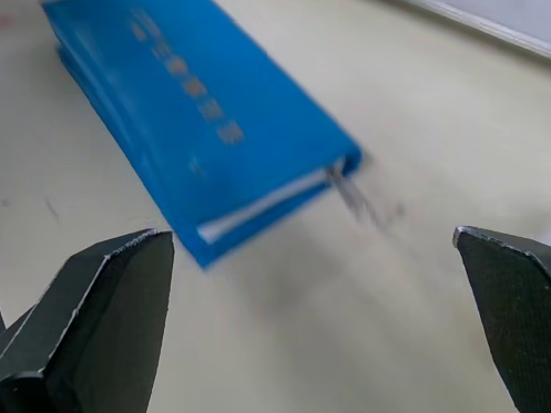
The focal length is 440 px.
[request] depth of point 315,166
[reply] 178 mm.
[request] depth of point 121,18
[reply] 226 mm.
[request] depth of point 236,153
[reply] 180 mm.
[request] depth of point 232,276
[reply] 170 mm.
[request] depth of point 404,343
[reply] 150 mm.
